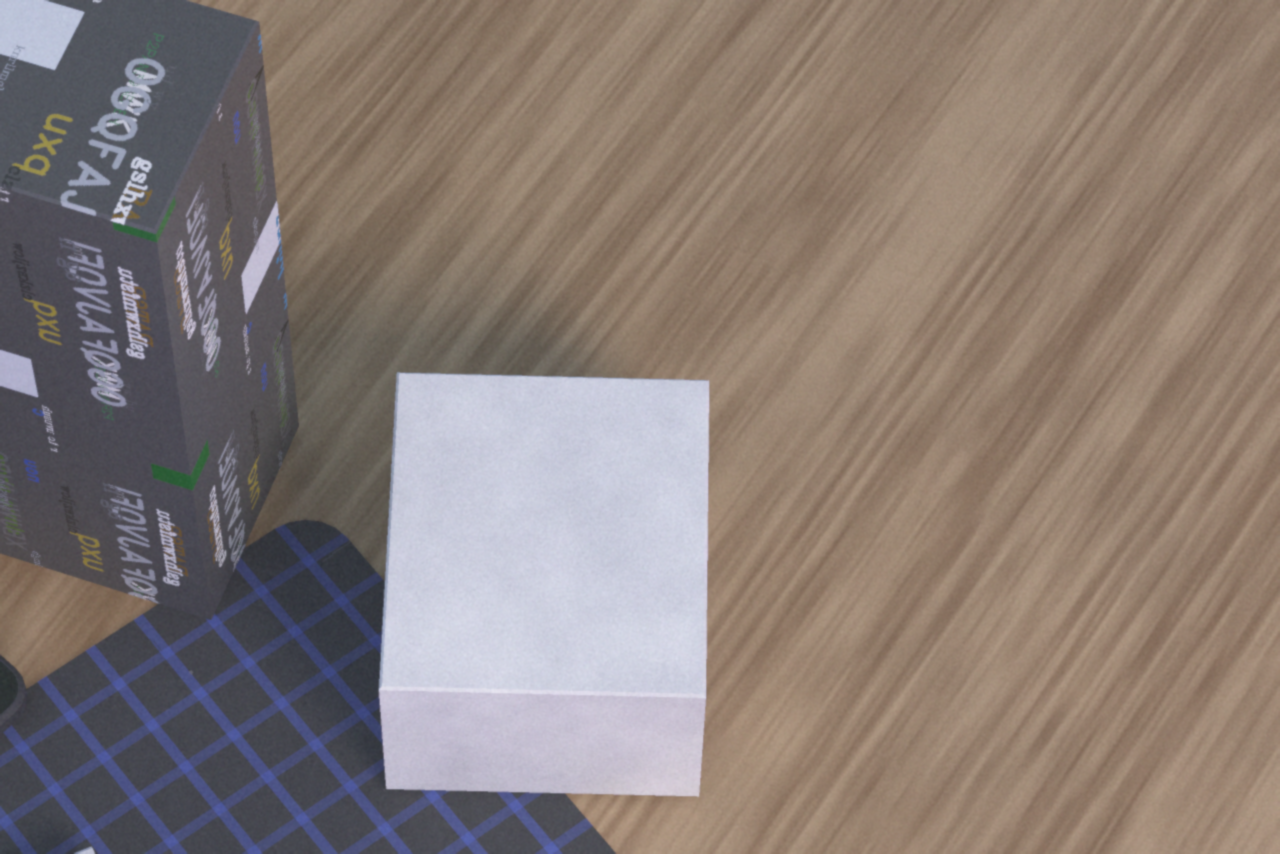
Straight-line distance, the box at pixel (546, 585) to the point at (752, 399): 0.4 feet.
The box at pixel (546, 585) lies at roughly 3.9 feet from the camera.
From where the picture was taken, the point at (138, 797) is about 4.0 feet away.
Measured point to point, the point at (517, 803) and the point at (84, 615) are 0.5 feet apart.
